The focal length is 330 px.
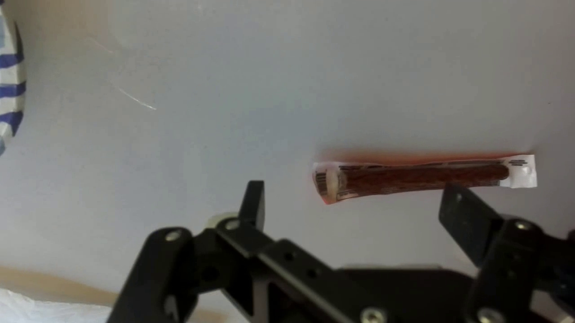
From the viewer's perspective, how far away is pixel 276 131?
0.764 ft

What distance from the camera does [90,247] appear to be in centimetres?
22.4

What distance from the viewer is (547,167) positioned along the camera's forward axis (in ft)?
1.180

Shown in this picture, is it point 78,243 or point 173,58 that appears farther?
point 78,243

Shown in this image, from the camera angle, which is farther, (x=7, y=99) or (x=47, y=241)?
(x=47, y=241)

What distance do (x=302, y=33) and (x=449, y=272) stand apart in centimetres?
16.5

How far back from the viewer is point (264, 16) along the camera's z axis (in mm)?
196

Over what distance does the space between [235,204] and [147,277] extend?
15.7 centimetres

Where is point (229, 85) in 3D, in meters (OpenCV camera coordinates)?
(-0.038, -0.049, 0.207)

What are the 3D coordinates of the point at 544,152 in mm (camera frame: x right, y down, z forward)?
(267, -11, 347)

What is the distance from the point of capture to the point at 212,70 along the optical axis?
0.200 metres

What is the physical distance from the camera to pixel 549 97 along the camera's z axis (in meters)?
0.312

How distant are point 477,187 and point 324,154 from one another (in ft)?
0.605

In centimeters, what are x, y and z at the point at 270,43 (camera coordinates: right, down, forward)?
(-1.2, -7.4, 20.4)

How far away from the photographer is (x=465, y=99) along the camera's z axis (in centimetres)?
27.9

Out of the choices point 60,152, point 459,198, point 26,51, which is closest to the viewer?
point 459,198

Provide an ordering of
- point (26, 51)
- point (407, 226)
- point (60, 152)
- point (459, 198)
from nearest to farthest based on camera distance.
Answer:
point (459, 198) → point (26, 51) → point (60, 152) → point (407, 226)

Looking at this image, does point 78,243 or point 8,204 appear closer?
point 8,204

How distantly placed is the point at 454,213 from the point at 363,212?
15.2 centimetres

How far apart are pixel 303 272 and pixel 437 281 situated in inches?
1.49

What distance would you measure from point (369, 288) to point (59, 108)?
0.187m

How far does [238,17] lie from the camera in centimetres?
19.2

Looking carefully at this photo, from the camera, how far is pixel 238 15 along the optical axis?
0.627 ft
